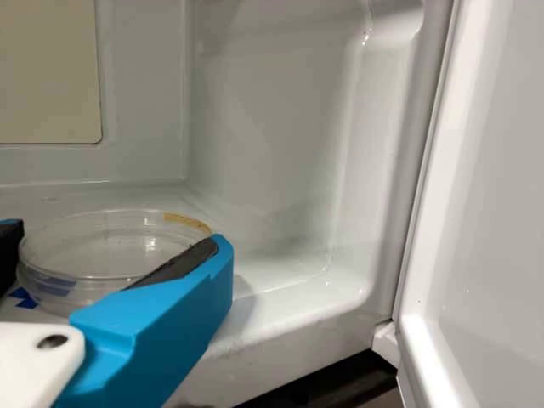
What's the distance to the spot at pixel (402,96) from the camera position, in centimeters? The depth is 17.2 centimeters.
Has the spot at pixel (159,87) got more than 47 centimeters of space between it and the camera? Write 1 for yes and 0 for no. 0
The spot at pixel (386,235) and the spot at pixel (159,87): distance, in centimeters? 26.9 centimeters or so.
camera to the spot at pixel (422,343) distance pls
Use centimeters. Close to 15.1 centimeters.
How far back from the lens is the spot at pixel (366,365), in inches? I'd say 8.3 inches.
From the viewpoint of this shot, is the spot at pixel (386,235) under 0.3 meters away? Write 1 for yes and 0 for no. 1
